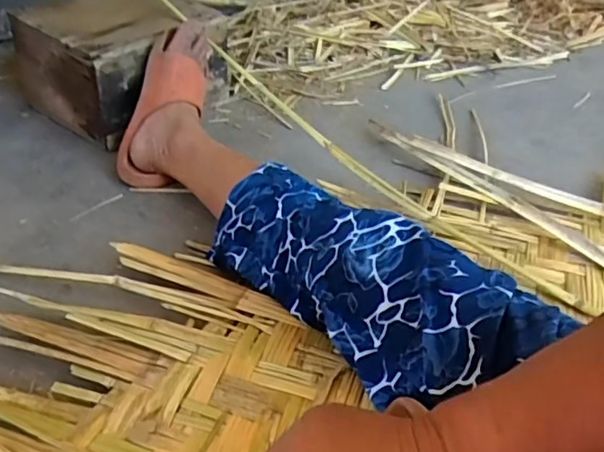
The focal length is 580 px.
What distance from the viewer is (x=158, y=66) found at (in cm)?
82.4

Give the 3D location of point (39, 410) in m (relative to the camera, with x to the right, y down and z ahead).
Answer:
(-0.228, 0.160, 0.510)

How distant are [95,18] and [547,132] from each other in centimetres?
76.9

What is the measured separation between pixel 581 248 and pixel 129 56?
66.7 cm

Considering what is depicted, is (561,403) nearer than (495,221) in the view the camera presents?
Yes

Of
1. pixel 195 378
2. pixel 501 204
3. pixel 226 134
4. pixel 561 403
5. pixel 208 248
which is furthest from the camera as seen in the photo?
pixel 226 134

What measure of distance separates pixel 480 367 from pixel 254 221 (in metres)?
0.300

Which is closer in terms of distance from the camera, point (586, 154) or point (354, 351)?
point (354, 351)

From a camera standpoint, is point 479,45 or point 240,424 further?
point 479,45

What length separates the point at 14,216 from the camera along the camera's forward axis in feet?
2.482

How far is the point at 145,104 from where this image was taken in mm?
813

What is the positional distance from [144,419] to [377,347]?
0.684 feet

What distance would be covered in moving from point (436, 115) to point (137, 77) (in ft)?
1.786

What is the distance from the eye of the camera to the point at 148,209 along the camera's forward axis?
0.775 meters

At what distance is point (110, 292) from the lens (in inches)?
24.90

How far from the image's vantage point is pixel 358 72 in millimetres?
1180

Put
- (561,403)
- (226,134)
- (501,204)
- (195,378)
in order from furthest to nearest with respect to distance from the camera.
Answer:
1. (226,134)
2. (501,204)
3. (195,378)
4. (561,403)

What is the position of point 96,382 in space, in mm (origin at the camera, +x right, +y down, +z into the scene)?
(-189, 145, 539)

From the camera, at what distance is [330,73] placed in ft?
3.825

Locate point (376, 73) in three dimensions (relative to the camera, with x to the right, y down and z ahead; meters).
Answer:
(0.155, -0.320, 1.190)

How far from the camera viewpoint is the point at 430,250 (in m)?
0.521

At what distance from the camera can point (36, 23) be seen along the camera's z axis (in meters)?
0.871

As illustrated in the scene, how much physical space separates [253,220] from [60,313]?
22.0 cm
